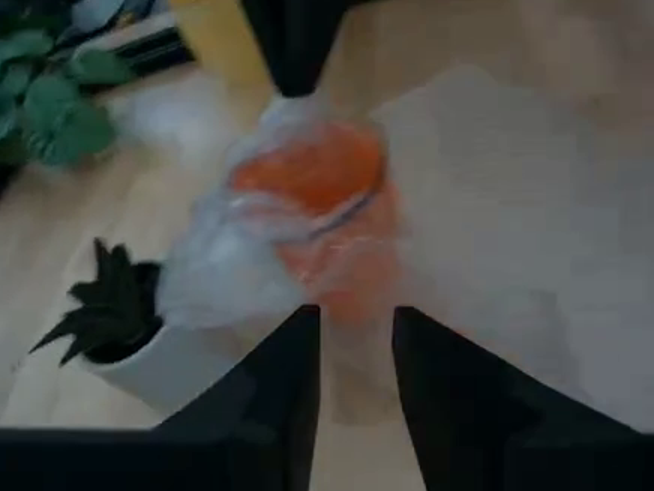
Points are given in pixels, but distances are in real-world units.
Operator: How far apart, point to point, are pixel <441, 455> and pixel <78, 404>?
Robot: 33.8 cm
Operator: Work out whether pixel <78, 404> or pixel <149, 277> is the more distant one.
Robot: That would be pixel <78, 404>.
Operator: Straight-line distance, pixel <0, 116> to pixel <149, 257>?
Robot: About 26.7 cm.
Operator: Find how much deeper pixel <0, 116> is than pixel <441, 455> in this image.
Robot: It's 42.9 cm deeper.
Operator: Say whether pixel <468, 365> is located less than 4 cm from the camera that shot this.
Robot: no
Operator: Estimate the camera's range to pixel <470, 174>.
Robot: 35.1 cm.
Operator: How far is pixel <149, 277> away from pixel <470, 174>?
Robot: ~22.9 cm
